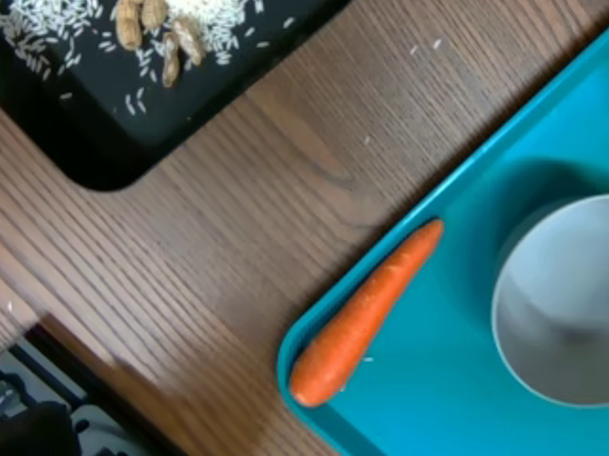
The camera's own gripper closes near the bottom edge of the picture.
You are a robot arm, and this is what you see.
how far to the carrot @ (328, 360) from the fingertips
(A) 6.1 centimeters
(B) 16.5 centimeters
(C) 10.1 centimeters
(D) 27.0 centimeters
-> (D)
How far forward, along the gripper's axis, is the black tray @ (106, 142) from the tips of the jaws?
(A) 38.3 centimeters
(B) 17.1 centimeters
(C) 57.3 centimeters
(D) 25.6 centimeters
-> (D)
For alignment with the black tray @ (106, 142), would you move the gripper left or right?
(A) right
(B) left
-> (B)
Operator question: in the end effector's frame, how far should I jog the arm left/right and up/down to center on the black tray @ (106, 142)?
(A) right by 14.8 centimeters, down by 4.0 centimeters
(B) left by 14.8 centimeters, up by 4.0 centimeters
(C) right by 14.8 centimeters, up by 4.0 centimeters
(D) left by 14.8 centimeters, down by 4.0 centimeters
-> (D)
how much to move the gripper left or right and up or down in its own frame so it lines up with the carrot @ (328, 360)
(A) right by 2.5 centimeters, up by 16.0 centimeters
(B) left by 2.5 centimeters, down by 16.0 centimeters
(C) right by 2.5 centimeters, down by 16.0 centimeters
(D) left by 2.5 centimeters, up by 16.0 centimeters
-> (B)
